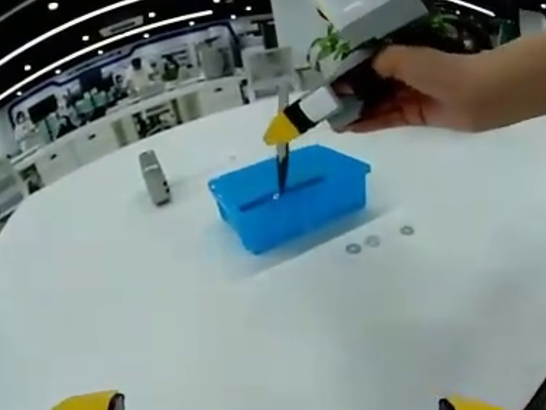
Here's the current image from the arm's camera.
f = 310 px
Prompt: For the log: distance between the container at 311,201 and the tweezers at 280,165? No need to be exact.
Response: 5 cm

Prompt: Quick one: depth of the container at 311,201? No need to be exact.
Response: 32 cm

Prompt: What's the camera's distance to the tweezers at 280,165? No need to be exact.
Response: 30 cm

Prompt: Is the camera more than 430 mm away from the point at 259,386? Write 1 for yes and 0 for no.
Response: 0

